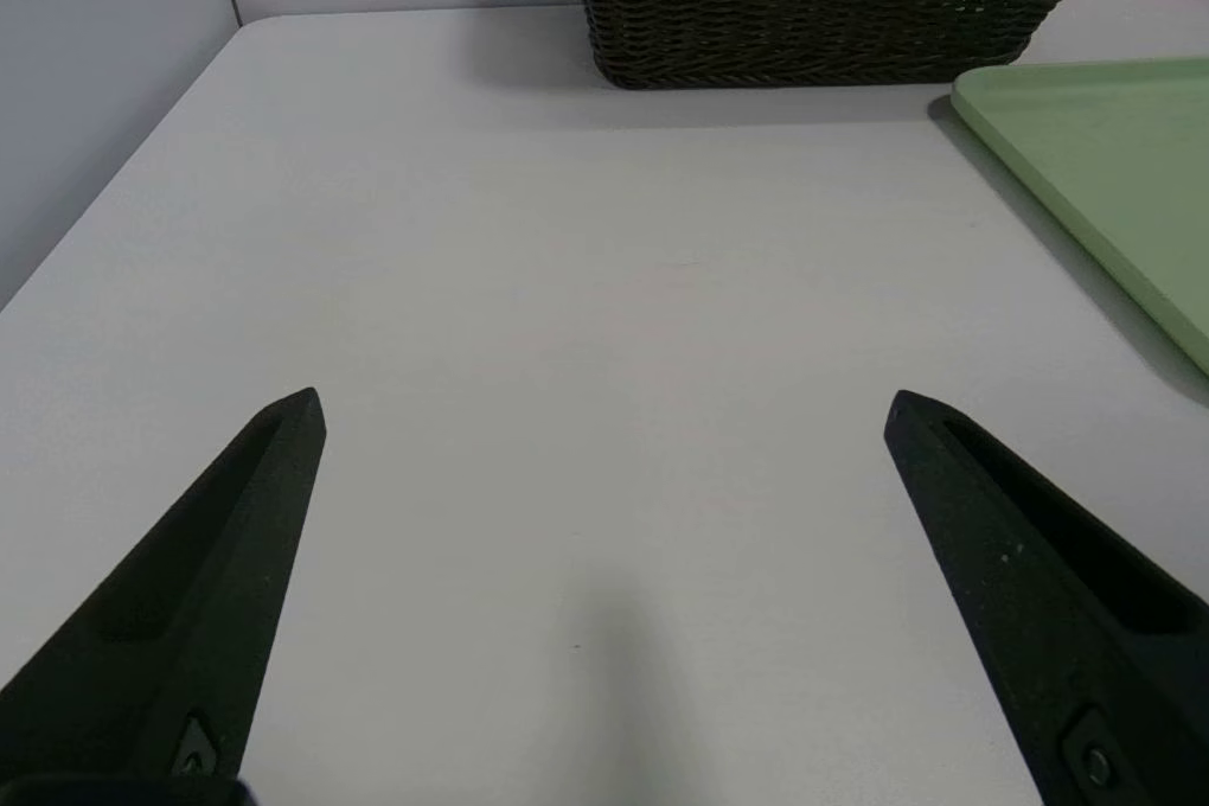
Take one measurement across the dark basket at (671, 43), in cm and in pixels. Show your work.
Actual size ≈ 23.6 cm
Edges: (593, 44), (1025, 44)
Apparent size = 1025 − 593 = 432 px
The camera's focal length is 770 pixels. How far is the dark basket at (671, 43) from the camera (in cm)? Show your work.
Depth = focal length × actual size / apparent size = 770 × 23.6 / 432 = 42.1 cm
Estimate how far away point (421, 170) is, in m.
0.378
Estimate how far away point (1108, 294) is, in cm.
28.6
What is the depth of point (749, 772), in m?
0.170
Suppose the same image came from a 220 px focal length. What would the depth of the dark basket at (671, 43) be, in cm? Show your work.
Depth = focal length × actual size / apparent size = 220 × 23.6 / 432 = 12.0 cm
